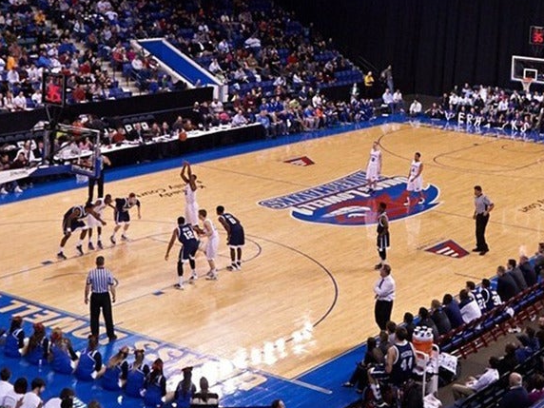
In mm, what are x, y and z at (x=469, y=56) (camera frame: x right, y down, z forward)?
(6522, -4880, 42457)

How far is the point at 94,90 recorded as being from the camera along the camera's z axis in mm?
33836

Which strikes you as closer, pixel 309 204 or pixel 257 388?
pixel 257 388

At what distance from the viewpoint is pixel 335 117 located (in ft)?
125

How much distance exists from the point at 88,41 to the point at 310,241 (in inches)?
597

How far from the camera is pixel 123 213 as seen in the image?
75.0ft

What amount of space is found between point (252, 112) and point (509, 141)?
7.23 metres

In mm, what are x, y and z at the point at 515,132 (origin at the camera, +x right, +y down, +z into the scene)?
(7121, -2084, 37408)

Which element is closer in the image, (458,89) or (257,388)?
(257,388)

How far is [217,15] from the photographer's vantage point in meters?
42.2

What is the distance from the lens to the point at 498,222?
25906 mm

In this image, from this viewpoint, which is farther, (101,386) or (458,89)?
(458,89)

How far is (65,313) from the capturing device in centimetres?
1962

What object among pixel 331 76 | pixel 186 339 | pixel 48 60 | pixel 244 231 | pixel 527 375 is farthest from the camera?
pixel 331 76

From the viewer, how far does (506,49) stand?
136 feet

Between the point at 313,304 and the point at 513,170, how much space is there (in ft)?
41.9

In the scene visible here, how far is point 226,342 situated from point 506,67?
25677mm

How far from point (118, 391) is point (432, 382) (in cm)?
393

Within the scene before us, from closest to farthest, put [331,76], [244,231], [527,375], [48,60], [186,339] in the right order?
[527,375] < [186,339] < [244,231] < [48,60] < [331,76]

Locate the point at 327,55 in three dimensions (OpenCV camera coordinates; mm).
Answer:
(1863, -4953, 43247)

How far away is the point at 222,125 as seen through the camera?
34636mm

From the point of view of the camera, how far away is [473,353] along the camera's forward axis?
17.8 metres

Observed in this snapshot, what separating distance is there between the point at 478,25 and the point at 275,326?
2508 cm
